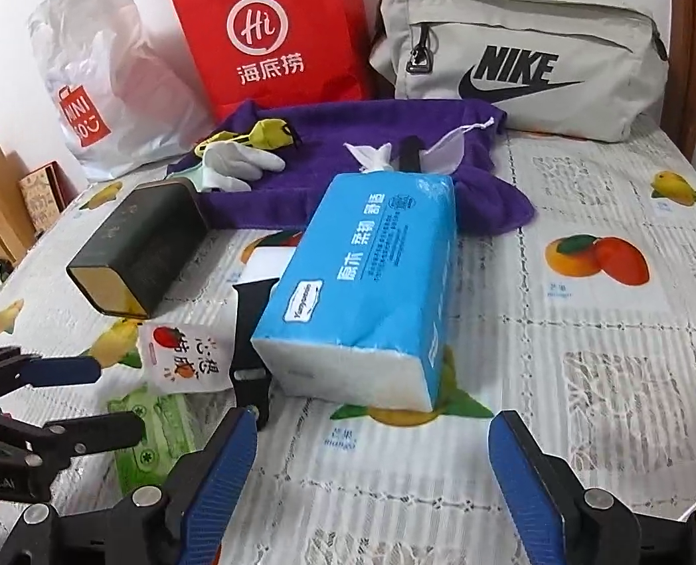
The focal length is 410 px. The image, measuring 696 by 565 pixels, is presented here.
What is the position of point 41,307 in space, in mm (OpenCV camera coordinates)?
(-357, 22, 376)

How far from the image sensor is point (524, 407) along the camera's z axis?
0.20 m

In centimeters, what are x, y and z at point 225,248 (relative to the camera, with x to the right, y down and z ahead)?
(-11.2, -3.2, 36.2)

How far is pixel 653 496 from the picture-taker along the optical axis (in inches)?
5.53

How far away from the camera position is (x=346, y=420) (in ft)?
0.71

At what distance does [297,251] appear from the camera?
0.24 m

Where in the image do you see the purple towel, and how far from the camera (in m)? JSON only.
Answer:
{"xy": [345, 161], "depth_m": 0.423}

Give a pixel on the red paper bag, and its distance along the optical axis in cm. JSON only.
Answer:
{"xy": [272, 24], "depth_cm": 44.4}

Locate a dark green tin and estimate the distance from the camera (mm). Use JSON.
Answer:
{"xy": [139, 250], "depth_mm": 300}

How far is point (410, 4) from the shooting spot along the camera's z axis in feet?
1.32

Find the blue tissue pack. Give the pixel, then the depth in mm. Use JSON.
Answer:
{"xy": [365, 283], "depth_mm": 207}

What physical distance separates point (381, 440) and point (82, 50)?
0.60 m

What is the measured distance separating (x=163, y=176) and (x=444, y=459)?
519 millimetres

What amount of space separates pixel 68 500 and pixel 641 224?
493mm

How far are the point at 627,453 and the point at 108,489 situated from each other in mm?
309

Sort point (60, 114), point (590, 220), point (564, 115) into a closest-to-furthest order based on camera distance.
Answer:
1. point (590, 220)
2. point (564, 115)
3. point (60, 114)

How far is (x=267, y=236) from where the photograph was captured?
1.185 ft

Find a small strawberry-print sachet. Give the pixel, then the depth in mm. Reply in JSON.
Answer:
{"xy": [186, 356], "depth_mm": 245}

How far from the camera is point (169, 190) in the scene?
34.0cm

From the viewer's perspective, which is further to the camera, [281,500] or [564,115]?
[564,115]

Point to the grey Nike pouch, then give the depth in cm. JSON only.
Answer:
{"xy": [518, 58], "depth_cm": 37.4}

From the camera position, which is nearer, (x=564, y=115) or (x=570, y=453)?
(x=570, y=453)

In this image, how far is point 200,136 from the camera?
1.882 ft
